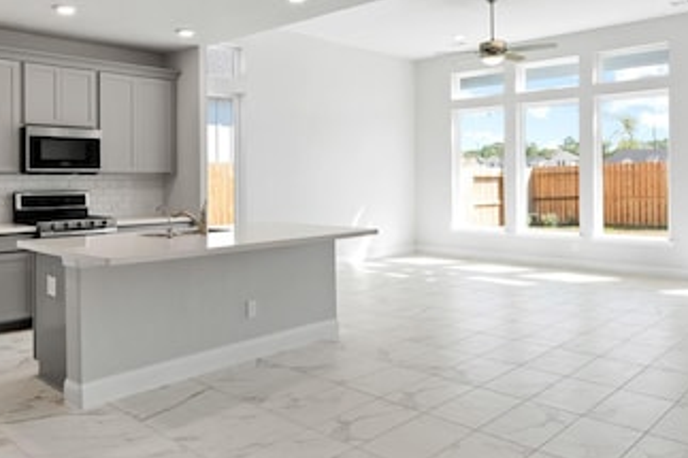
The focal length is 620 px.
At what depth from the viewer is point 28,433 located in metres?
3.02

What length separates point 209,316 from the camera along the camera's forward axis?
4025mm

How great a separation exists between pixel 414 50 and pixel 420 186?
7.16ft

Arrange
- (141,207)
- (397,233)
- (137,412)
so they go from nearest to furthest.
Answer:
(137,412) → (141,207) → (397,233)

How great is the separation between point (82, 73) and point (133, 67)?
58cm

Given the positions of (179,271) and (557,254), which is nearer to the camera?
(179,271)

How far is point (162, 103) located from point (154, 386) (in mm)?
3533

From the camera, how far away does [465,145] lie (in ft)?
32.0

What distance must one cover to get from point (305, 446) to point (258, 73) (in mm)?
5470

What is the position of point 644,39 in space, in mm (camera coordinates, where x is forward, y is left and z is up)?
(7810, -3554, 2302)

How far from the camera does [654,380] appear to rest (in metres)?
4.11

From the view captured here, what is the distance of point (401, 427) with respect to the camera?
10.7ft

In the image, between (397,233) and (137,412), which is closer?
(137,412)

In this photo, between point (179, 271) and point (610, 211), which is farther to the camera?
point (610, 211)

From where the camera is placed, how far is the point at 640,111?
320 inches

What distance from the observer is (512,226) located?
30.2ft

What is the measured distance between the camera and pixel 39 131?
513cm

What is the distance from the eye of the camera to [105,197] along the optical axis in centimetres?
611

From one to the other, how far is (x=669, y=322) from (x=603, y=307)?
635mm

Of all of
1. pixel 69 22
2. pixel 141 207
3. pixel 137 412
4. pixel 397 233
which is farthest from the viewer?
pixel 397 233

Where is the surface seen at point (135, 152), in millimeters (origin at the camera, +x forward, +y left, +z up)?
(6081, 2133, 780)

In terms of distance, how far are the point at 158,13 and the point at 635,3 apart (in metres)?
5.06

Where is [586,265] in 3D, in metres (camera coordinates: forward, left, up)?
(8.54, -3.07, -0.43)
